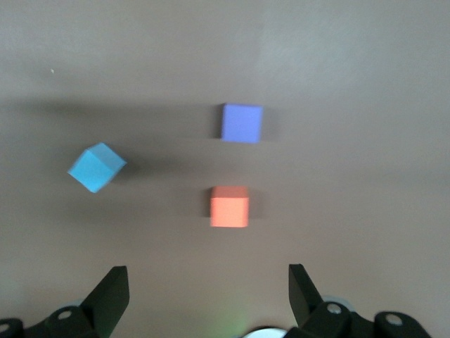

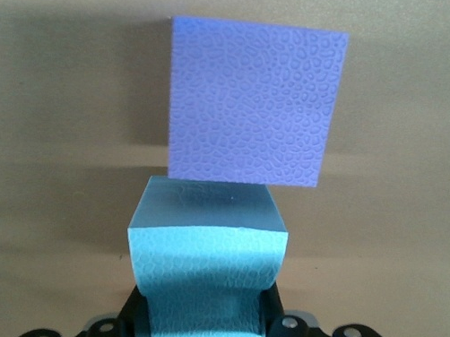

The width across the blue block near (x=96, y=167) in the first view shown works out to 6.7 centimeters.
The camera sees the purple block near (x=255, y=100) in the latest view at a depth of 12.3 centimeters.
